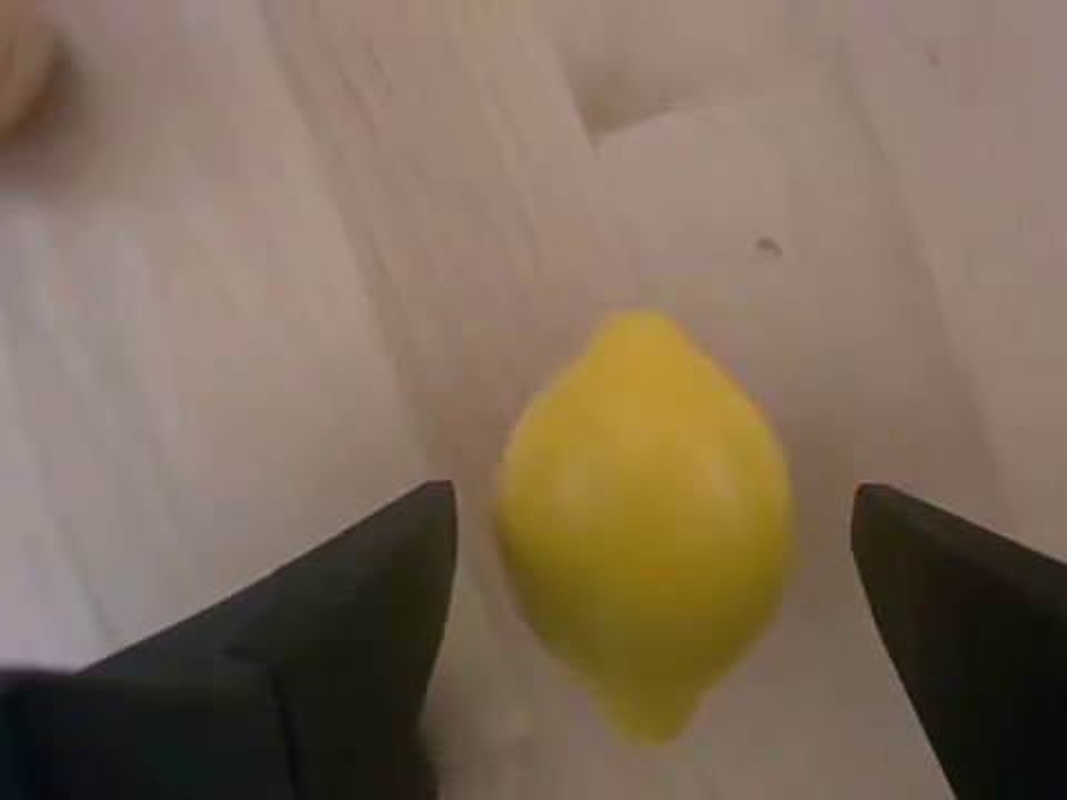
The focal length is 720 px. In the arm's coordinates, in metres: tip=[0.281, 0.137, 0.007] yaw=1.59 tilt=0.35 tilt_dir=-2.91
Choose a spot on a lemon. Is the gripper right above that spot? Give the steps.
Lemon: pixel (645, 543)
Going straight down, the gripper lands at: (671, 516)
Gap right in the image ~ -0.004 m
Gap up in the image ~ 0.000 m
Image right, in the arm's axes = (cos(yaw), sin(yaw)) = (cos(1.59), sin(1.59)) = (-0.019, 1.000)
Image up, in the arm's axes = (-sin(yaw), cos(yaw)) = (-1.000, -0.019)
Move = gap right * image right + gap up * image up = -0.004 * (-0.019, 1.000) + 0.000 * (-1.000, -0.019) = (0.000, -0.004) m
New position = tip + move = (0.281, 0.137) + (0.000, -0.004) = (0.281, 0.133) m
Distance to move = sqrt(0.000**2 + (-0.004)**2) = 0.004 m
Lined up (within 0.02 m)? 0.004 < 0.02, so yes
